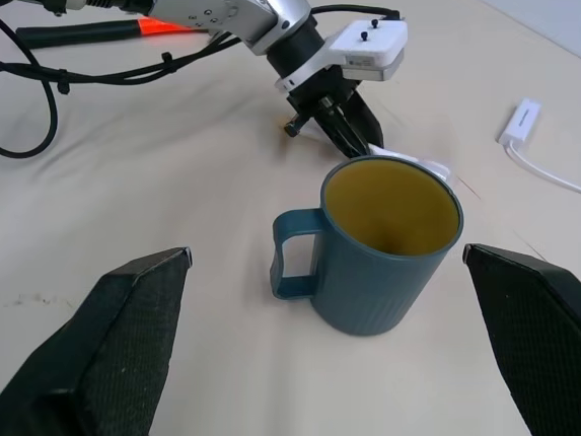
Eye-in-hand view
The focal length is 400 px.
With the gripper opened to 4 cm, will the mug fit between the fingers? Return a boolean. -> False
Depth reading at the mug? Tell me briefly. -> I'd estimate 22.4 cm.
need distance the handle at [301, 221] to the mug at [360, 279]
Tell me briefly. -> Estimated: 4.6 cm.
Guess how far the handle at [301, 221] is from the lens. Tell me briefly. -> Depth: 22.3 cm.
